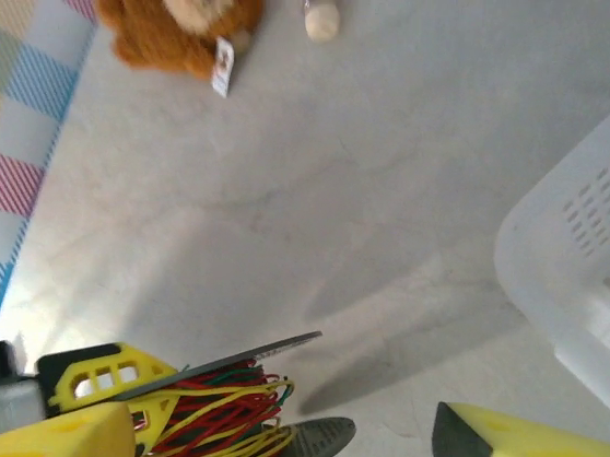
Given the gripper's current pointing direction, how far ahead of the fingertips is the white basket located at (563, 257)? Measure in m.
Around 0.155 m to go.

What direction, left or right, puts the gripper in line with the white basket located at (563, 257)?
From what I can see, right.

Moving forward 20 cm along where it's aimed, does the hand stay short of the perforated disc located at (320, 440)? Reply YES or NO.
NO

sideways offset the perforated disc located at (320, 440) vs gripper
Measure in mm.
For the perforated disc located at (320, 440): 23 mm right.

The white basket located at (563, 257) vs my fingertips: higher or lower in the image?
The white basket located at (563, 257) is higher in the image.

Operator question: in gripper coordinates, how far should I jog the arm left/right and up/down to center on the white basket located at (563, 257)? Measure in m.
To center the white basket located at (563, 257) on the tool axis, the gripper moves 0.162 m right and 0.033 m down.

